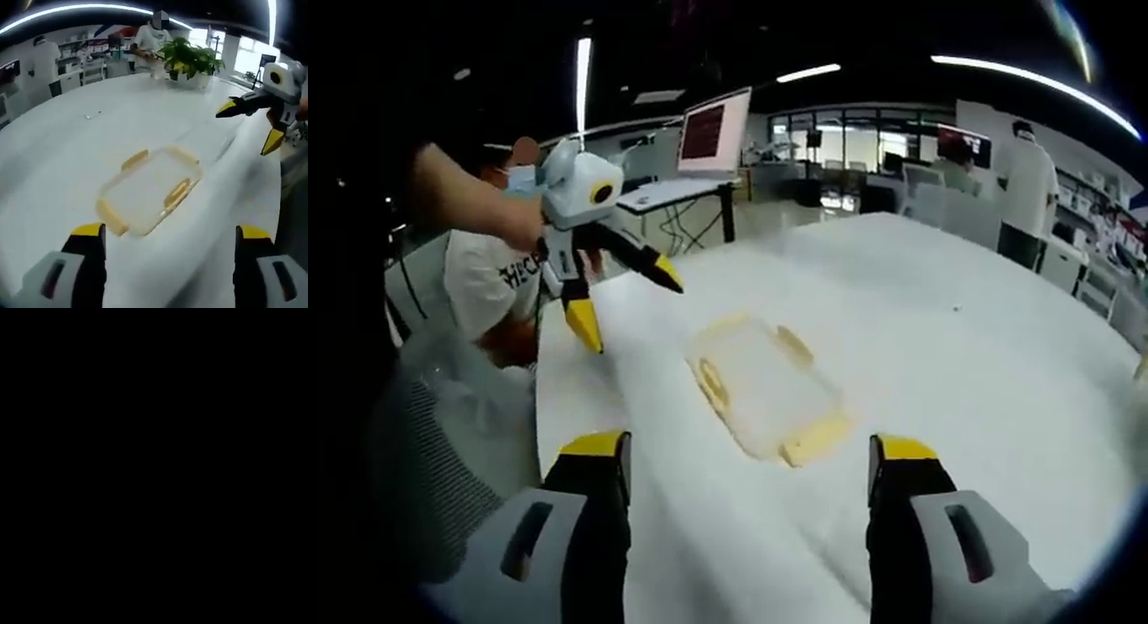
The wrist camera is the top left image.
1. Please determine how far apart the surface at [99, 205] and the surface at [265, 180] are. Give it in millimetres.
349
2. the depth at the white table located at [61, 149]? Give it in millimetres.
307
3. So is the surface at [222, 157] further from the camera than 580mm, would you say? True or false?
False.
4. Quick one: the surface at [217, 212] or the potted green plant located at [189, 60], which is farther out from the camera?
potted green plant located at [189, 60]
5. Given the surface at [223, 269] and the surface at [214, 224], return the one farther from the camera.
surface at [214, 224]
